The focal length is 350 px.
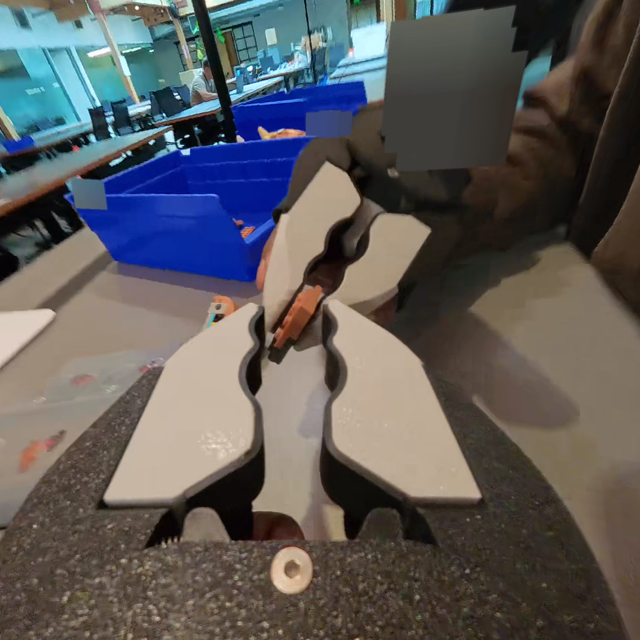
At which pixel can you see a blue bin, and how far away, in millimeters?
(171, 226), 384 millimeters

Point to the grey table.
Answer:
(533, 366)

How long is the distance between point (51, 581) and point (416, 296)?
1.017 feet

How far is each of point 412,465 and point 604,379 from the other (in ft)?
0.717

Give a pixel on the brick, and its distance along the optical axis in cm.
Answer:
[296, 314], 14.1 cm

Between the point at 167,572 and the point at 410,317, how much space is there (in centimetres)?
27.4

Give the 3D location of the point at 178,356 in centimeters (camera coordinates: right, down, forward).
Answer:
(-4.0, 1.0, 9.5)

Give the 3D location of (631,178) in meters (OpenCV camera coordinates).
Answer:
(0.232, -0.105, 0.285)

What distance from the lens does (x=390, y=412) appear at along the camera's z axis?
0.264 ft

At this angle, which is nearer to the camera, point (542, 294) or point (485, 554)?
point (485, 554)

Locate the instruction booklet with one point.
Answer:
[90,384]

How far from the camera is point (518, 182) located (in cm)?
31.7

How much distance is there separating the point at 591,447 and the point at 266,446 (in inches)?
7.04

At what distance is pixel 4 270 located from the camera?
6.030 ft

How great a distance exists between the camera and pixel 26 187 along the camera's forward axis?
1794 millimetres

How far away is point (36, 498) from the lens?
0.058 m

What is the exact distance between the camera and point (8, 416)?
23.2cm

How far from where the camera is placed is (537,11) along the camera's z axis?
0.134m

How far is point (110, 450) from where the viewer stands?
0.068 m

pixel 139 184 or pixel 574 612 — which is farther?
pixel 139 184

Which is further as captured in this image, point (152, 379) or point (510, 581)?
point (152, 379)
